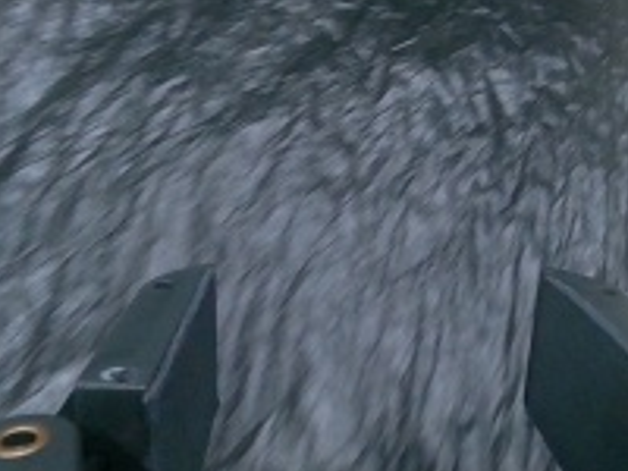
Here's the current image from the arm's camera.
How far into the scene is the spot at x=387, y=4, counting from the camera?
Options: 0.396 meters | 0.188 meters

0.188 meters

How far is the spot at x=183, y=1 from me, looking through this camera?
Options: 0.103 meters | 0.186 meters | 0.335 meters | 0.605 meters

0.186 meters

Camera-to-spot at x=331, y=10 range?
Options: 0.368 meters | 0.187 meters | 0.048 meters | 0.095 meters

0.187 meters

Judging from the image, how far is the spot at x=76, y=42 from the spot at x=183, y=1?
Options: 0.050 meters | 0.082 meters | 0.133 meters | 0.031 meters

0.031 meters

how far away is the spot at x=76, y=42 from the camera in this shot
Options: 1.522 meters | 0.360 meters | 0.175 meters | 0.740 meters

0.175 meters

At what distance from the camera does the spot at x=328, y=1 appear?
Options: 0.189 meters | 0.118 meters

0.189 meters

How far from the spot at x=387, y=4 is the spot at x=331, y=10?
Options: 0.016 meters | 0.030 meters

0.016 meters

